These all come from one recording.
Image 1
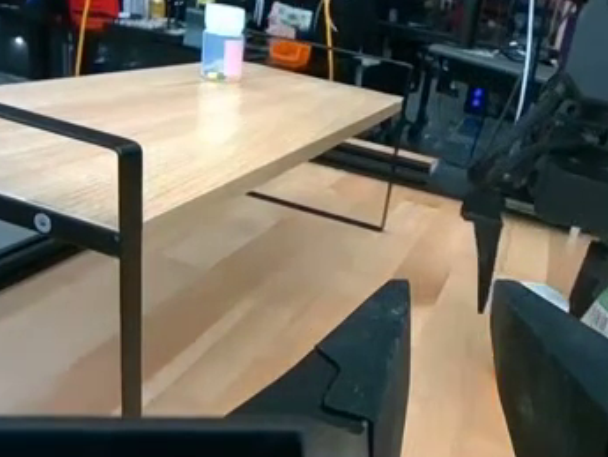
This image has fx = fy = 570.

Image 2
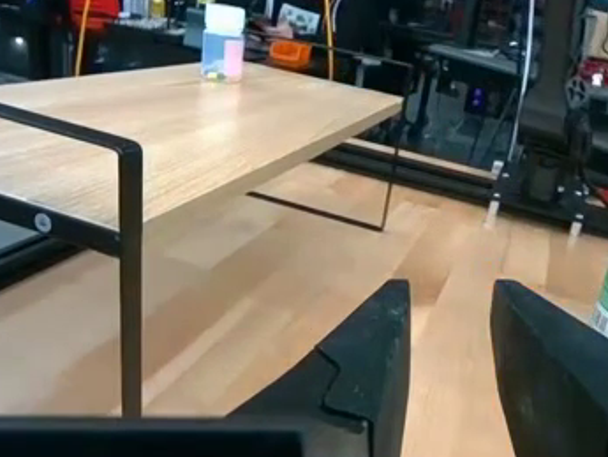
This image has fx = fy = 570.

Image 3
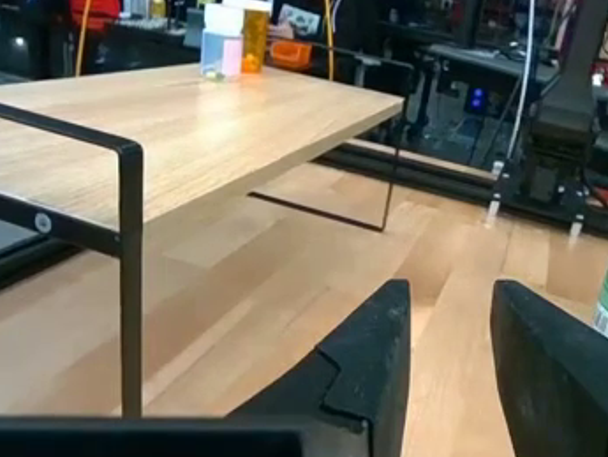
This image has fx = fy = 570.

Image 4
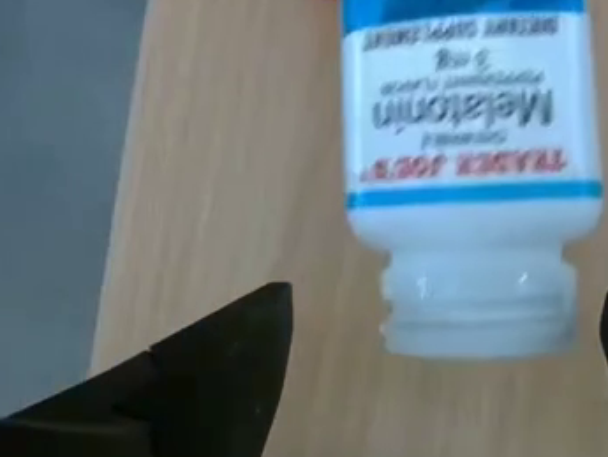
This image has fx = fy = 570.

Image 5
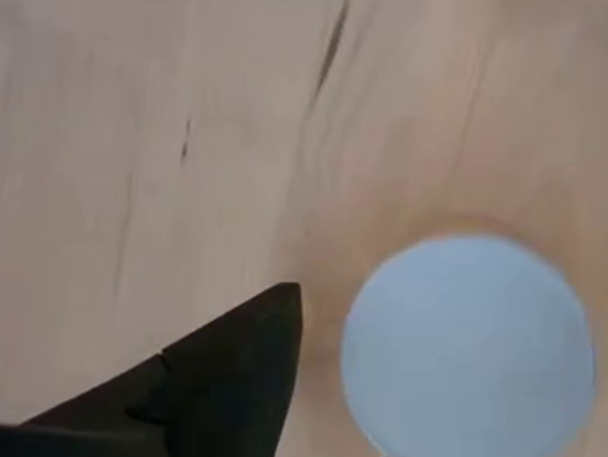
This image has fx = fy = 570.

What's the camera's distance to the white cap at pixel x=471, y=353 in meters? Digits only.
0.095
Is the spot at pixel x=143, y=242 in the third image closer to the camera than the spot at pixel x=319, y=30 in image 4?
nope
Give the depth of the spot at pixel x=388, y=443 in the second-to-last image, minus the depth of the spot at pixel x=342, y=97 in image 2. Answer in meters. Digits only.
-0.400
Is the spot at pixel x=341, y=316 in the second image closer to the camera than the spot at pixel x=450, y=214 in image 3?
yep
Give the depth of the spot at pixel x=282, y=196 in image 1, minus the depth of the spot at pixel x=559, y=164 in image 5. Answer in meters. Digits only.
0.573
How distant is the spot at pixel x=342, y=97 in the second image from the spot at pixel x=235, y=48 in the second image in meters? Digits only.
0.111
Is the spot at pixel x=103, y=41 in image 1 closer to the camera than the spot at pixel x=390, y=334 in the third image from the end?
nope
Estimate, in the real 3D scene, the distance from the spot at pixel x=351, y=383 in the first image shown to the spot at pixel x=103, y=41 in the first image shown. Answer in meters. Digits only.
2.431
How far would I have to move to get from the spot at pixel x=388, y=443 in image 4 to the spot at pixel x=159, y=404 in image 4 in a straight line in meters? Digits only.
0.100
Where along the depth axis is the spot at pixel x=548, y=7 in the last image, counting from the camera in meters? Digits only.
0.144
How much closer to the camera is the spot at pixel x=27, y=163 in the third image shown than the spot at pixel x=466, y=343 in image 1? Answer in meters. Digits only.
0.148
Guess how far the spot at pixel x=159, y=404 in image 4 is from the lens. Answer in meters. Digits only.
0.066
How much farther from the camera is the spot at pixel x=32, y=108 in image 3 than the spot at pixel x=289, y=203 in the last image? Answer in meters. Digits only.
0.204
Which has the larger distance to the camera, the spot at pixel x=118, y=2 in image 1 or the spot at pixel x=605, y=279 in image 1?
spot at pixel x=118, y=2 in image 1
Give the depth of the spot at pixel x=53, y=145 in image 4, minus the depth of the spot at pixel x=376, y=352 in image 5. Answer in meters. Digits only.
1.247
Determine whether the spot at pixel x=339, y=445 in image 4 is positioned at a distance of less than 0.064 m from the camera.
nope
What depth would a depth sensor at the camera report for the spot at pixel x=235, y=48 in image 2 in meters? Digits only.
0.553
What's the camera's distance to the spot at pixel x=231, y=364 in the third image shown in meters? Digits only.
0.403
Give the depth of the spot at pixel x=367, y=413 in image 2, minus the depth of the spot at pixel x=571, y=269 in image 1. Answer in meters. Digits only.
-0.550
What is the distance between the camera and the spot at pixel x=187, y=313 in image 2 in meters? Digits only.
0.460
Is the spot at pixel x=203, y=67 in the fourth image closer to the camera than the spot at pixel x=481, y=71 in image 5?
nope
